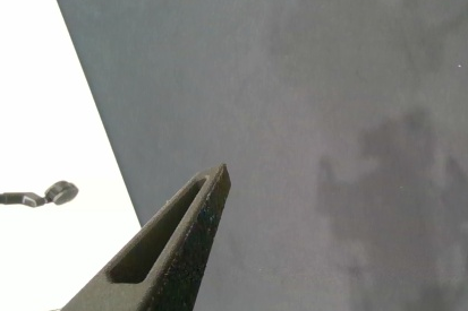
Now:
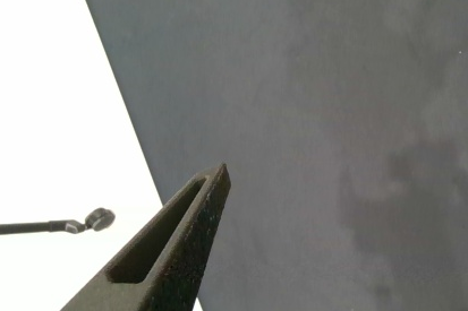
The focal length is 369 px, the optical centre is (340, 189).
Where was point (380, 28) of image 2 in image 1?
[377, 33]
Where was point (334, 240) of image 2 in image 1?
[316, 250]
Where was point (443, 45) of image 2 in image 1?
[443, 57]
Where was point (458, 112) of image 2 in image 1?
[452, 128]
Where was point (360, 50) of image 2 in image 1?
[355, 54]
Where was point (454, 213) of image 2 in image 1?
[441, 230]
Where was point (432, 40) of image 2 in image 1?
[431, 50]
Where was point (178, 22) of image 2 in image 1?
[154, 4]
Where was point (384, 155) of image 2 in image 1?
[373, 167]
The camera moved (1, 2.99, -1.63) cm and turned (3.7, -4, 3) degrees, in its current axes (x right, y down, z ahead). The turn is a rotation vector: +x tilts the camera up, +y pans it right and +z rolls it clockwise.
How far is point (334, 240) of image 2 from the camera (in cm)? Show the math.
In image 1: (316, 250)
Lens distortion: small
Without the rotation = (316, 250) rotated by (-3.7, 4, -3) degrees = (346, 275)
Disparity in y = 275 − 240 = 35 px
Pixels from centre = 275 − 189 = 86 px
Depth = (focal length × move down − pixels from centre × move ahead) ÷ disparity = (369 × 2.99 − 86 × (-1.63)) ÷ 35 = (1103.31 − (-140.18)) ÷ 35 = 1243.49 ÷ 35 = 35.5 cm
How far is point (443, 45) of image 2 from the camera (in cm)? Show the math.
In image 1: (443, 57)
Lens distortion: small
Without the rotation = (443, 57) rotated by (-3.7, 4, -3) degrees = (462, 75)
Disparity in y = 75 − 45 = 30 px
Pixels from centre = 75 − 189 = -114 px
Depth = (focal length × move down − pixels from centre × move ahead) ÷ disparity = (369 × 2.99 − (-114) × (-1.63)) ÷ 30 = (1103.31 − 185.82) ÷ 30 = 917.49 ÷ 30 = 30.6 cm
